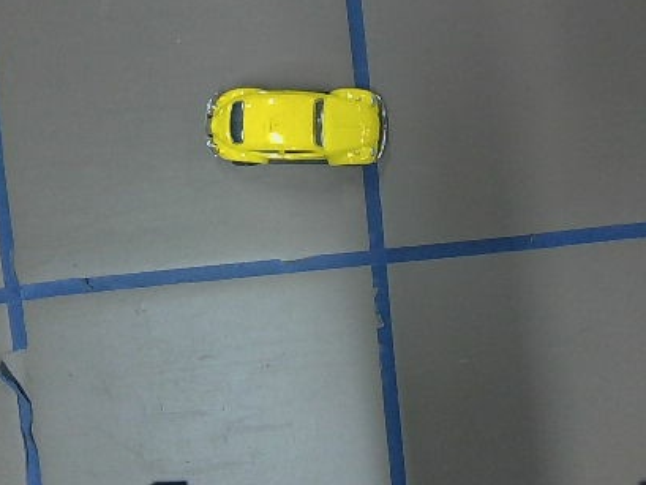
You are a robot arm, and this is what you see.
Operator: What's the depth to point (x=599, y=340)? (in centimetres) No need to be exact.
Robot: approximately 48 centimetres
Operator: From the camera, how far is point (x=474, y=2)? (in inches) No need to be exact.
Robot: approximately 18 inches
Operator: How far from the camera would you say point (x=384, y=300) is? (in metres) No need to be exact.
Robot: approximately 0.48 metres
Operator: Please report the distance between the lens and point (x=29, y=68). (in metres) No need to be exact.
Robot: approximately 0.48 metres
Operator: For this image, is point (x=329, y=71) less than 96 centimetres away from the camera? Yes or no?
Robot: yes
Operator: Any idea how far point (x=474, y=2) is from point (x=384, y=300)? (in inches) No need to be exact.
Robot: approximately 8 inches
